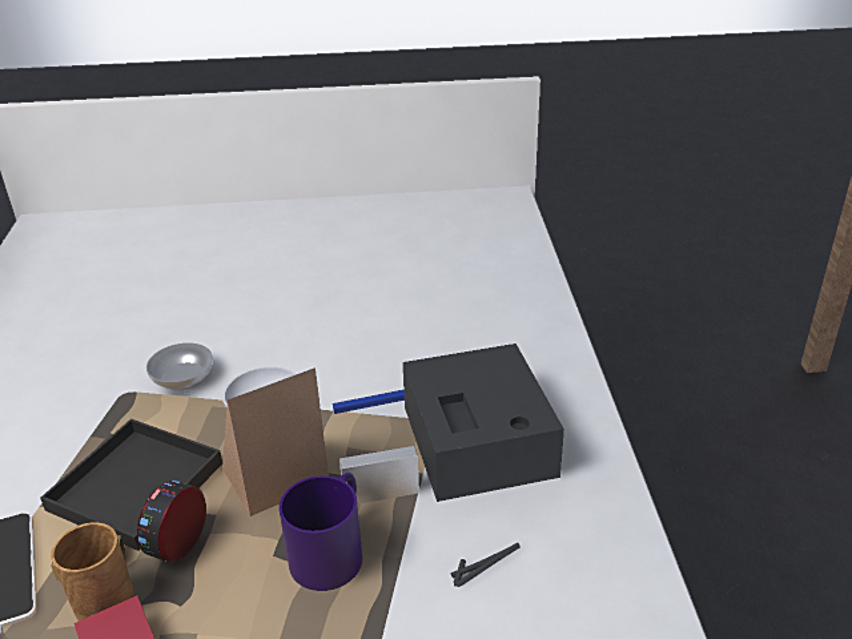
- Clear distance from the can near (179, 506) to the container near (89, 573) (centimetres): 2.5cm
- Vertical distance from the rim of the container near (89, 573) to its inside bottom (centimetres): 9.3cm
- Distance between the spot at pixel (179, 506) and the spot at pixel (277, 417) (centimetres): 14.1cm
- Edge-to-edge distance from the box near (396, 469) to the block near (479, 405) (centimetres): 1.7cm
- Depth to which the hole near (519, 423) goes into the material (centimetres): 1.0cm
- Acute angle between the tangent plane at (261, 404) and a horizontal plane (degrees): 90 degrees
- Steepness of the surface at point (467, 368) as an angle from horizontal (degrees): 0 degrees
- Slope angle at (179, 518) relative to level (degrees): 90 degrees
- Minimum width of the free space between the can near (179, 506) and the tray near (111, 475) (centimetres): 1.9cm
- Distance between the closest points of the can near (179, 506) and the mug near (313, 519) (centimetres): 10.7cm
